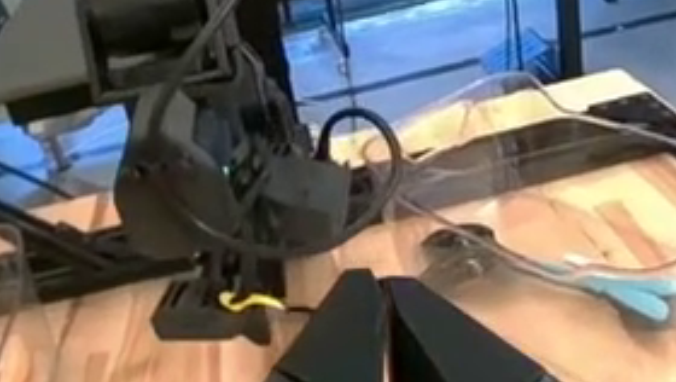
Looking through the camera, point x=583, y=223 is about 627 mm away.
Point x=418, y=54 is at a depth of 3229 mm.
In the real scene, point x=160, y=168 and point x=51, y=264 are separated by 341 mm, point to point.
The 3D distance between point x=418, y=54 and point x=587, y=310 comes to 2775 mm.
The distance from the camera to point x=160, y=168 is 382 mm.
